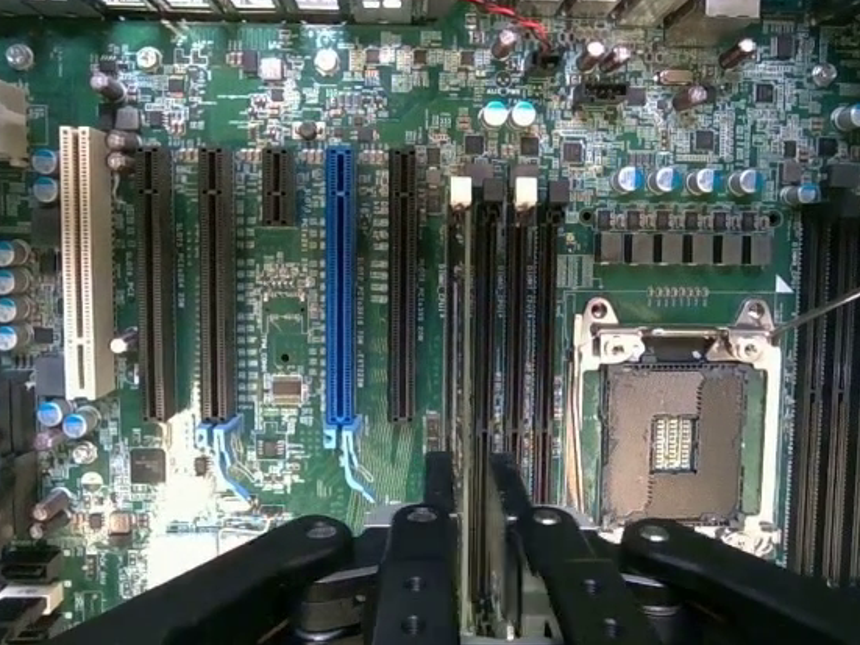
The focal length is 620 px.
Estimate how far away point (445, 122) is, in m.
0.206
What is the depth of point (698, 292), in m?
0.212
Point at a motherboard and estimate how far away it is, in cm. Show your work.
Location: (358, 252)
Endpoints: (10, 321), (797, 292)
Size in pixels = sqrt((797 - 10)^2 + (321 - 292)^2) = 788 px
Real size ≈ 26.7 cm
Distance = focal length * real size / size in pixels = 620 * 26.7 / 788 = 21.0 cm
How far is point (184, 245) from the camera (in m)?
0.206
